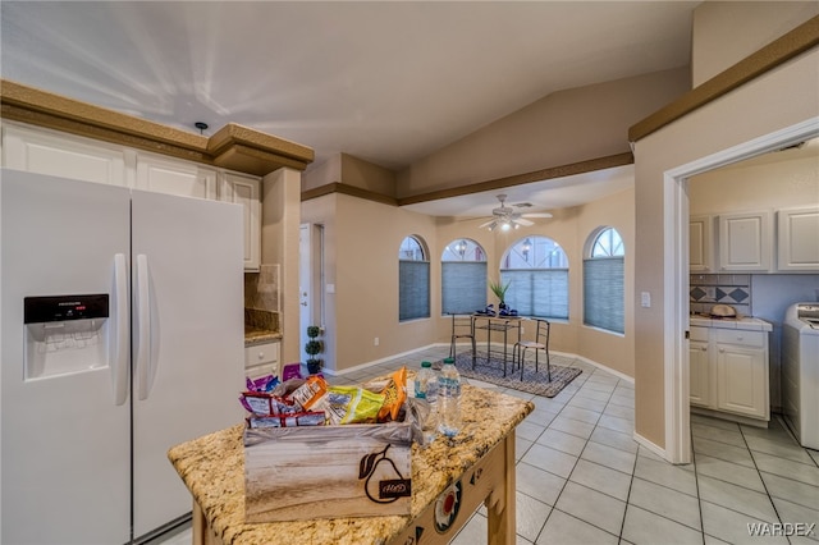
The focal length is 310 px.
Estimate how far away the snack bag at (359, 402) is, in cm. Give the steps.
Edge pixels: (327, 399), (384, 399)
Actual span ≈ 13.3 cm
Apparent span = 384 - 327 = 57 px
Distance from the camera = focal length × actual span / apparent span = 310 × 13.3 / 57 = 72.3 cm
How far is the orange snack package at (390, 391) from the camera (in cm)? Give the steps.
Edge pixels: (401, 368), (392, 421)
Actual span ≈ 13.7 cm
Apparent span = √((401 - 392)² + (421 - 368)²) = 54 px
Distance from the camera = focal length × actual span / apparent span = 310 × 13.7 / 54 = 78.6 cm
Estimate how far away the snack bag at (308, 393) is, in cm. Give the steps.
Edge pixels: (289, 394), (326, 394)
Actual span ≈ 8.9 cm
Apparent span = 326 - 289 = 37 px
Distance from the camera = focal length × actual span / apparent span = 310 × 8.9 / 37 = 74.6 cm
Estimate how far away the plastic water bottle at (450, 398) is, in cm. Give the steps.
Edge pixels: (449, 357), (449, 437)
Actual span ≈ 28.1 cm
Apparent span = 437 - 357 = 80 px
Distance from the camera = focal length × actual span / apparent span = 310 × 28.1 / 80 = 108.9 cm
